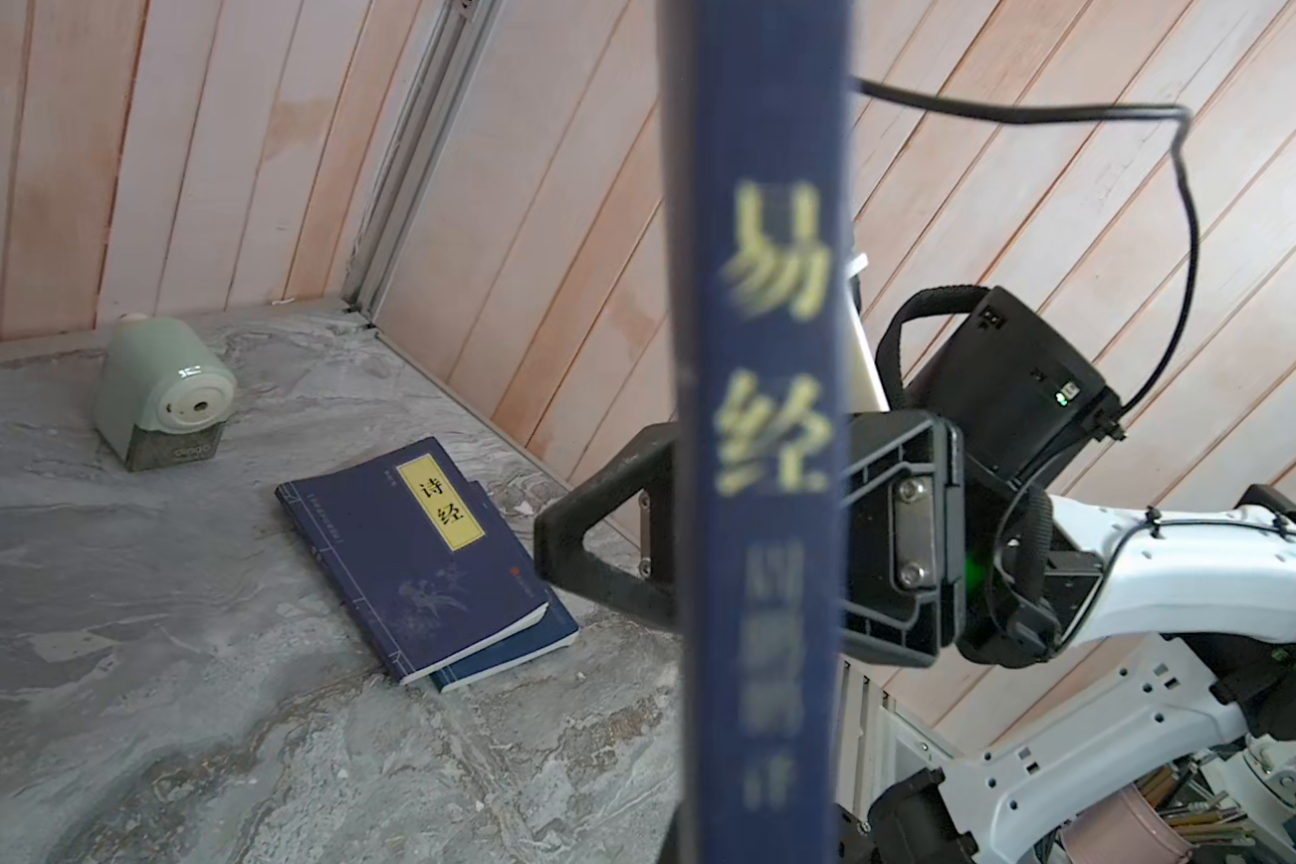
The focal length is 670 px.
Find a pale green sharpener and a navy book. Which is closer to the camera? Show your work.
Pale green sharpener: pixel (163, 405), depth ≈ 44.5 cm
Navy book: pixel (415, 545), depth ≈ 53.0 cm
Depths: 44.5 < 53.0
Answer: pale green sharpener
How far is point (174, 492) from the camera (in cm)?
47.7
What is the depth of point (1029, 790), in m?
0.464
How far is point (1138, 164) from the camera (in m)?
0.624
